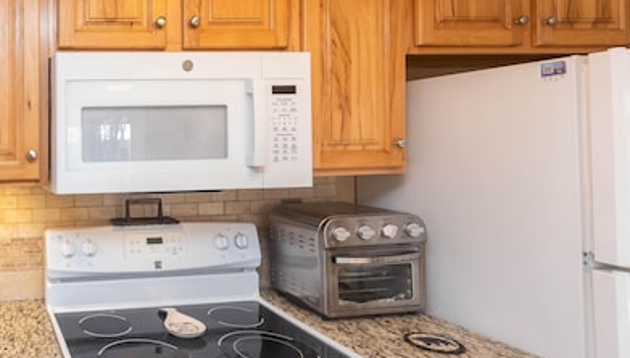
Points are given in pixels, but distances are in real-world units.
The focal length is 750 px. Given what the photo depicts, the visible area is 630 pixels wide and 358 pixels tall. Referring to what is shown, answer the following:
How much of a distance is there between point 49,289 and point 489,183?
4.24ft

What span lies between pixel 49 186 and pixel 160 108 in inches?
14.8

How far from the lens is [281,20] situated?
2145mm

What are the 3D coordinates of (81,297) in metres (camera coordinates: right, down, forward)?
(-0.69, 0.35, 2.20)

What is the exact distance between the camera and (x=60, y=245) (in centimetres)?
216

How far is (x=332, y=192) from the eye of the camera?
266cm

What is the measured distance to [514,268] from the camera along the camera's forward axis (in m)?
1.87

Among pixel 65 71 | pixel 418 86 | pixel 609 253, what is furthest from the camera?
pixel 418 86

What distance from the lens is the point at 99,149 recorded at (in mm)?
1972

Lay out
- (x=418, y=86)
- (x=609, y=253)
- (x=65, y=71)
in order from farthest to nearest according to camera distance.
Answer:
(x=418, y=86)
(x=65, y=71)
(x=609, y=253)

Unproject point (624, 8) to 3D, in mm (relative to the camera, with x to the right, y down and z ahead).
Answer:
(945, -518, 2342)

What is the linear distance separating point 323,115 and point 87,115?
0.65 meters

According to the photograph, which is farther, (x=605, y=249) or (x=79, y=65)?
(x=79, y=65)

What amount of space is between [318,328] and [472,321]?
1.39 ft

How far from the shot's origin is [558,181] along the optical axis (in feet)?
5.60

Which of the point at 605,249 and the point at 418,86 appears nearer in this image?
the point at 605,249

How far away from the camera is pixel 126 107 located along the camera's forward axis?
1.99 meters

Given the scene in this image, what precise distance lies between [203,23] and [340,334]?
933mm

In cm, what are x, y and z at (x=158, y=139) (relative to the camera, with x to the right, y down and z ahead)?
(-42, -11, 202)

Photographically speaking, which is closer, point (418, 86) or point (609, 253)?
point (609, 253)

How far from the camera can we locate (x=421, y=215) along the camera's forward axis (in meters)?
2.29

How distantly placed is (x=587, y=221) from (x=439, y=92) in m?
0.68

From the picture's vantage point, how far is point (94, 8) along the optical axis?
2026mm
